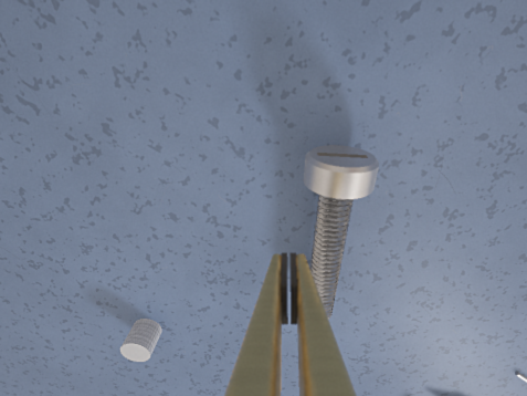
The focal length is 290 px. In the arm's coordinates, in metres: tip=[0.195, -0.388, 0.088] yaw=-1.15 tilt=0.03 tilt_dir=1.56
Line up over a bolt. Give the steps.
Bolt: pixel (335, 211)
Going straight down, the gripper lands at: (290, 195)
Error right in the picture ≈ 0.020 m
Error up in the picture ≈ 0.003 m
Picture right, in the arm's axes = (cos(yaw), sin(yaw)) = (cos(-1.15), sin(-1.15)) = (0.408, -0.913)
Picture up, in the arm's axes = (-sin(yaw), cos(yaw)) = (0.913, 0.408)
Move = error right · picture right + error up · picture up = 0.020 · (0.408, -0.913) + 0.003 · (0.913, 0.408) = (0.011, -0.017) m
Goal = tip + move = (0.195, -0.388) + (0.011, -0.017) = (0.206, -0.405) m
Distance to move = √(0.011² + (-0.017)²) = 0.02025 m
Lined up before the move (within 0.02 m)? 0.02025 ≥ 0.02, so no
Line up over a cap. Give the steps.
Cap: pixel (141, 340)
Going straight down, the gripper lands at: (290, 195)
Error right in the picture ≈ -0.095 m
Error up in the picture ≈ -0.097 m
Picture right, in the arm's axes = (cos(yaw), sin(yaw)) = (cos(-1.15), sin(-1.15)) = (0.408, -0.913)
Picture up, in the arm's axes = (-sin(yaw), cos(yaw)) = (0.913, 0.408)
Move = error right · picture right + error up · picture up = -0.095 · (0.408, -0.913) + (-0.097) · (0.913, 0.408) = (-0.127, 0.047) m
Goal = tip + move = (0.195, -0.388) + (-0.127, 0.047) = (0.068, -0.341) m
Distance to move = √((-0.127)² + 0.047²) = 0.135 m
Lined up before the move (within 0.02 m)? 0.135 ≥ 0.02, so no
